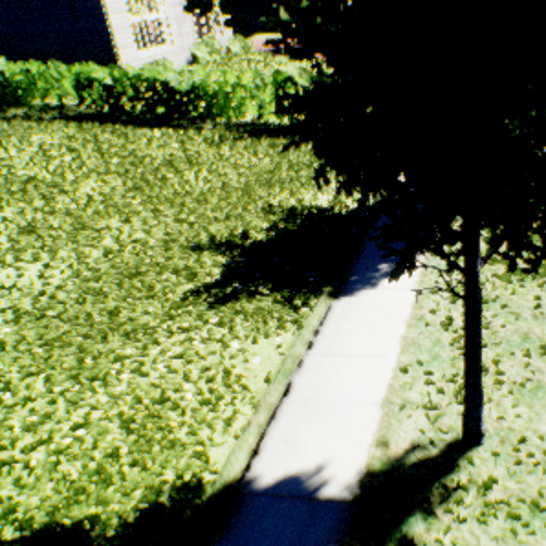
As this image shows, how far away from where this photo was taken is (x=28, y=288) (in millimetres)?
9577

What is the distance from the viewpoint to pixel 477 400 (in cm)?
511

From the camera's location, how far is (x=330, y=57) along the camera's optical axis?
11.6ft

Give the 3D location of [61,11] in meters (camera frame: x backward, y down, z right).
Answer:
(-23.14, -9.22, -7.20)

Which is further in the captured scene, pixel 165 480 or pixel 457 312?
pixel 457 312

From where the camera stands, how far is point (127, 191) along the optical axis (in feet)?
43.6

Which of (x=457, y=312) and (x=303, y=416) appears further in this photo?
(x=457, y=312)

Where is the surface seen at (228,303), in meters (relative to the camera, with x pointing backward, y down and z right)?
(-8.87, 0.46, -0.58)

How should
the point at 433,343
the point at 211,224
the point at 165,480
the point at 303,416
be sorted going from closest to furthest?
the point at 165,480 < the point at 303,416 < the point at 433,343 < the point at 211,224

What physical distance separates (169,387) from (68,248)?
4.73 metres

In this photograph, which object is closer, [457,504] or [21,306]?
[457,504]

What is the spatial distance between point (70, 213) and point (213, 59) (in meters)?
18.0

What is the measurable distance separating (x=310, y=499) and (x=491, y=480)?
1628 mm

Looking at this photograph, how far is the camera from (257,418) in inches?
251

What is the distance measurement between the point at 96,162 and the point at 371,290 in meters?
8.92

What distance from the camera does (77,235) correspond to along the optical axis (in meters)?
11.2

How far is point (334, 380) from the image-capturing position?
22.1 feet

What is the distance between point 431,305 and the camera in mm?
7869

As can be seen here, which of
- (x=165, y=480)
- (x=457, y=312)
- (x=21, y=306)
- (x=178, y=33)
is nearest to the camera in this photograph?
(x=165, y=480)

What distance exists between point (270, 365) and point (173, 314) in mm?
1985

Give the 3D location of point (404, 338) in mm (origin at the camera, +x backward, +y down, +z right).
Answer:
(-7255, 838, 1688)

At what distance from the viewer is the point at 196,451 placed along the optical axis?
20.1 ft

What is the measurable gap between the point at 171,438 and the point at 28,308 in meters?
3.85
